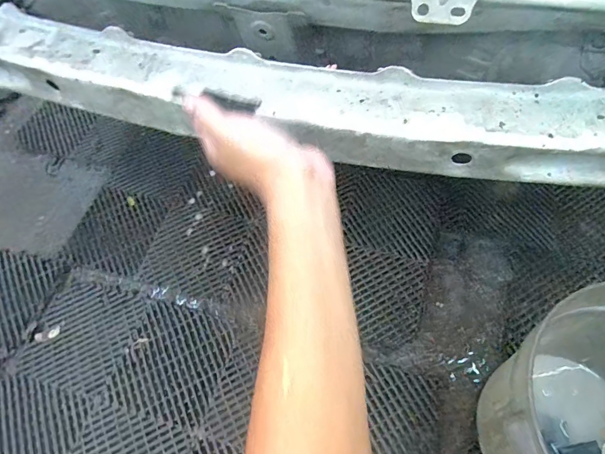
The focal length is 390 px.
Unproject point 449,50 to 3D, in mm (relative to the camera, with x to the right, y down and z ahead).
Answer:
(194, -230, 504)

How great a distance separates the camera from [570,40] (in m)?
0.448

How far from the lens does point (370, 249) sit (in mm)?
835

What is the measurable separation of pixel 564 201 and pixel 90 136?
1.175 meters

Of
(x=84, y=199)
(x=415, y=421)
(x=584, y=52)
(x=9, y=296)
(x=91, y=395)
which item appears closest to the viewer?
(x=584, y=52)

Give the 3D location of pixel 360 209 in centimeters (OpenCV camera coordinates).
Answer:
(13.2, -3.9, 86.0)

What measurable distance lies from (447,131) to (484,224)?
52.1 centimetres

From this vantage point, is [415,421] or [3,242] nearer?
[415,421]

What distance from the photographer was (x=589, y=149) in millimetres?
382

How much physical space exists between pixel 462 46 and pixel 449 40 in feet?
0.069

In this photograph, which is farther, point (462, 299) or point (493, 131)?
point (462, 299)

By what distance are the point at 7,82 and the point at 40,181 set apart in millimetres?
501

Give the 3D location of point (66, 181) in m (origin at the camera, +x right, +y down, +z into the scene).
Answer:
(-0.576, -0.113, 1.012)

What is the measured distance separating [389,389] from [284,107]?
1.753ft

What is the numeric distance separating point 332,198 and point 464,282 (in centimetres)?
60.9

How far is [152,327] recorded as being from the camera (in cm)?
80.8

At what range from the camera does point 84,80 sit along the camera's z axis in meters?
0.501

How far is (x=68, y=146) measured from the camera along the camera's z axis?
1060 millimetres

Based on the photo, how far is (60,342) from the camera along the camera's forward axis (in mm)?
809

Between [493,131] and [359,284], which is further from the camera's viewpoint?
[359,284]

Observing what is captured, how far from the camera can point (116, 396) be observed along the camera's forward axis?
2.438 ft

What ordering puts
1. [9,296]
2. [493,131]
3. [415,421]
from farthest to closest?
[9,296] > [415,421] > [493,131]

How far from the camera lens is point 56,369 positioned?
0.781 m
